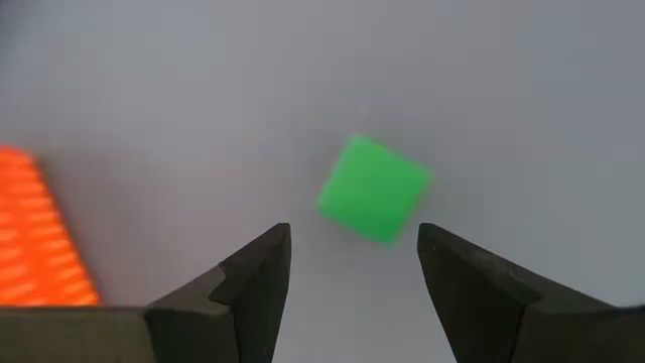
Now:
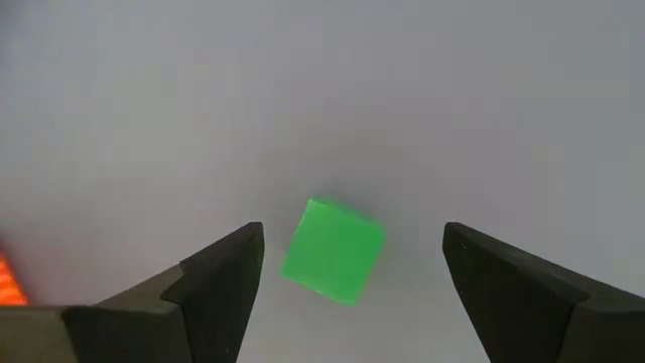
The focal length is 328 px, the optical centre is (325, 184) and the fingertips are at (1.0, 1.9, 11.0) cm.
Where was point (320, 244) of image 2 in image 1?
[359, 183]
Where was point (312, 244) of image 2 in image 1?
[351, 183]
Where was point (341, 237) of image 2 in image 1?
[379, 178]
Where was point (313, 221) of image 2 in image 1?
[353, 160]
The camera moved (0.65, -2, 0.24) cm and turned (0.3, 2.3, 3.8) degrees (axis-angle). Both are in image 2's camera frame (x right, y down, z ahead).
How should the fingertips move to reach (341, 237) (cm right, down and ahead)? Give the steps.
Same point in image 1: (379, 178)
Lens distortion: small
Corrected for the turn = (379, 178) rotated by (-0.3, -2.3, -3.8) degrees = (365, 177)
Disparity in y = 177 − 237 = -60 px
Pixels from centre = 177 − 184 = -7 px
Depth = (focal length × move down − pixels from centre × move ahead) / disparity = (328 × (-2) − (-7) × 0.24) / (-60) = (-656 − (-1.68)) / (-60) = -654.32 / (-60) = 10.9 cm
Right of the camera = (x − centre x) × depth / focal length = (341 − 325) × 10.9 / 328 = 0.5 cm
Down from the camera = (y − centre y) × depth / focal length = (237 − 184) × 10.9 / 328 = 1.8 cm
From the fingertips = (right, down, depth) − fingertips = (0.5, 1.8, 10.9) − (1.0, 1.9, 11.0) = (-0.5, -0.1, -0.1) cm
Between the fingers? yes
